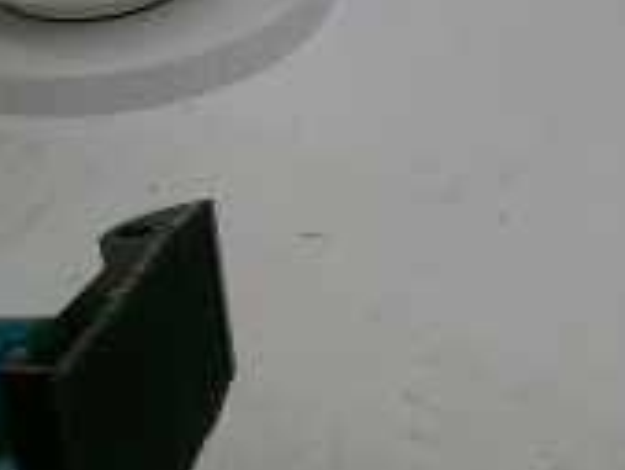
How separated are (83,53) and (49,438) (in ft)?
0.736

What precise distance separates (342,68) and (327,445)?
154 mm

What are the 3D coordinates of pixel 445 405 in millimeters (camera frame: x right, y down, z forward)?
(31, 40, 184)

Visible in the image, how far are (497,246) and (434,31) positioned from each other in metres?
0.117

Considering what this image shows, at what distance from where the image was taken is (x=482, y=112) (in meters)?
0.267

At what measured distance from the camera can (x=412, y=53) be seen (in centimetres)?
29.6

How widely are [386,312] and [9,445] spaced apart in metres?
0.137

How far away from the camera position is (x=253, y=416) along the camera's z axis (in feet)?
0.616

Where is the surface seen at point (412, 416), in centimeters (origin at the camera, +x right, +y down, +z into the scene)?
(2.3, 4.2, 18.3)

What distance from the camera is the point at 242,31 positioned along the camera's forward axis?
0.287m

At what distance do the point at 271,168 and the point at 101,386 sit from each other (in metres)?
0.175

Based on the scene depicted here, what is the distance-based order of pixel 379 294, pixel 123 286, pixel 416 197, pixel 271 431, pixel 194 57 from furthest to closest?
1. pixel 194 57
2. pixel 416 197
3. pixel 379 294
4. pixel 271 431
5. pixel 123 286

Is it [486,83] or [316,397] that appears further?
[486,83]

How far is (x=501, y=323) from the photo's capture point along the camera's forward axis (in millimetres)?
200

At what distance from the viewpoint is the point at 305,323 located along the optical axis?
0.678 ft

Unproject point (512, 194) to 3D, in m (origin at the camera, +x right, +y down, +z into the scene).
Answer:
(0.060, -0.012, 0.236)

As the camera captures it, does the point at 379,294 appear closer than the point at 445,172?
Yes

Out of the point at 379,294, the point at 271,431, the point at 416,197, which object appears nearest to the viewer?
the point at 271,431

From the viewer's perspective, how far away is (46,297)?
21.9 centimetres

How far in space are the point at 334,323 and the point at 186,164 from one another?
81 mm

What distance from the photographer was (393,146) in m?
0.257

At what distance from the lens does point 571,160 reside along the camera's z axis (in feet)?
0.804

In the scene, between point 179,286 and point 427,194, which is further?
point 427,194
